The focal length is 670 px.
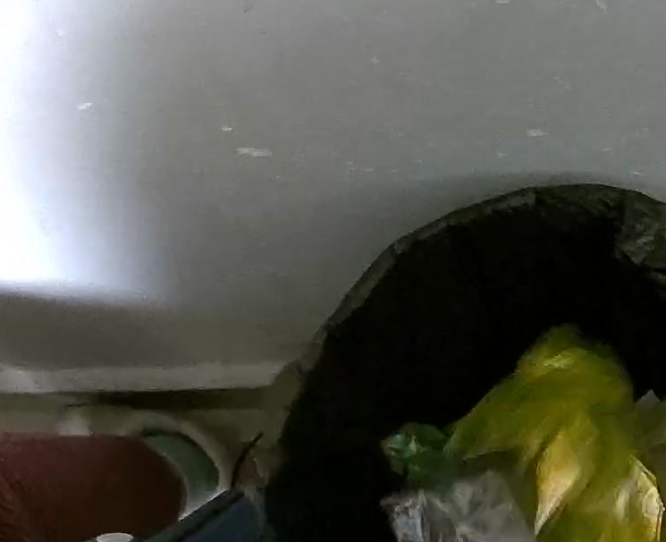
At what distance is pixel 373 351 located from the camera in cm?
25.0

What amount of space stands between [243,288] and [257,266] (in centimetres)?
2.9

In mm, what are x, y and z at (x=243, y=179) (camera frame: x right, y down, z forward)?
(-36, -36, 260)

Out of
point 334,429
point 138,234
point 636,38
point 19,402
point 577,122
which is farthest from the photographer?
point 19,402

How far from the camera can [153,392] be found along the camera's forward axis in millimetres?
534

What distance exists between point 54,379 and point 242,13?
43.5 centimetres

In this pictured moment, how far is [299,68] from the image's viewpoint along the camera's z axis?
0.658 feet

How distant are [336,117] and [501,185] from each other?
7.6 cm

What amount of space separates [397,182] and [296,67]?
0.074 metres

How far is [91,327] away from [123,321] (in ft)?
0.103

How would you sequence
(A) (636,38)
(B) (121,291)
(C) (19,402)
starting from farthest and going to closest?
1. (C) (19,402)
2. (B) (121,291)
3. (A) (636,38)

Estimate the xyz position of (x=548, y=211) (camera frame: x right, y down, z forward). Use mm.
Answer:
(80, -23, 243)

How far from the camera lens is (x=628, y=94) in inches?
7.92

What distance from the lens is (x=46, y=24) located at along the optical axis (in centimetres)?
17.9

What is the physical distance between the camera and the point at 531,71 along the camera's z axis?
7.73 inches

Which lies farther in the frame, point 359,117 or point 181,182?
point 181,182

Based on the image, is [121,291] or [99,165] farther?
[121,291]

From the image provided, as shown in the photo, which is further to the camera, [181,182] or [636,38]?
[181,182]

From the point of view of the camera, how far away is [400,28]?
183 millimetres

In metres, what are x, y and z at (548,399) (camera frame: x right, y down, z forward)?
(0.082, 0.049, 0.243)

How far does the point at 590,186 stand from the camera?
0.812 feet

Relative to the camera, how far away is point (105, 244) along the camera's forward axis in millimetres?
310

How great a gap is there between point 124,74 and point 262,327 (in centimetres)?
22.9
